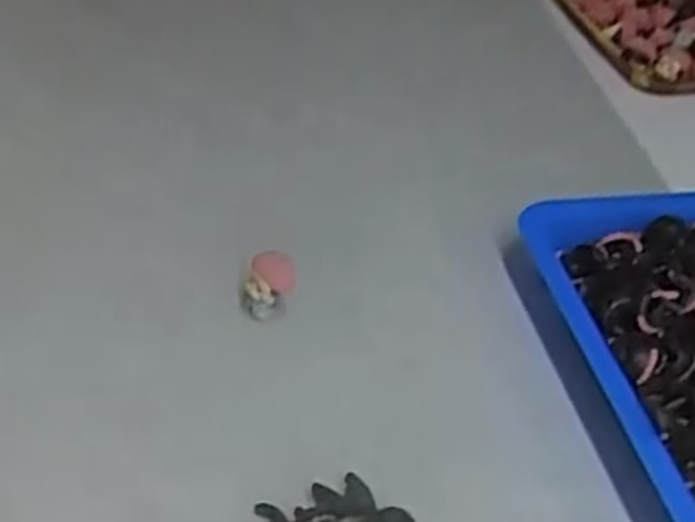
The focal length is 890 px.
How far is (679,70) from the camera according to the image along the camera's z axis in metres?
0.564

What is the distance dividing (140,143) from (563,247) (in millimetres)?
408

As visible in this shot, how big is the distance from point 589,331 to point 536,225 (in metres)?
0.066

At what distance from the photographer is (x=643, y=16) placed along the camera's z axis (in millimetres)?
598

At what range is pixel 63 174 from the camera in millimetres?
751

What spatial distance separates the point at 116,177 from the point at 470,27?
0.310m

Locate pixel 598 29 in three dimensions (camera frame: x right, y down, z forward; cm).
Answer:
(15.8, -14.7, 58.5)

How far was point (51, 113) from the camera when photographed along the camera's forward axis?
677 mm

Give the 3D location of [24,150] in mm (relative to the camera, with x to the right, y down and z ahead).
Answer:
(-272, -93, 728)

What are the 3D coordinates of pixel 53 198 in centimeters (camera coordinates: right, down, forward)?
(-26.3, -5.5, 77.3)

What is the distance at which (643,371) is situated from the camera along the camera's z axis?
345mm

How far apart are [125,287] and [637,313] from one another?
57.1cm

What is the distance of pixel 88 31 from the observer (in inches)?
23.29

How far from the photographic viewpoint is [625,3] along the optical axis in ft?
1.977

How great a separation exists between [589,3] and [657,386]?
0.343 metres

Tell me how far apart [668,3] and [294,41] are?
29.3 cm

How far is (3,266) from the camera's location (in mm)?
825

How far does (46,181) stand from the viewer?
75.9 centimetres
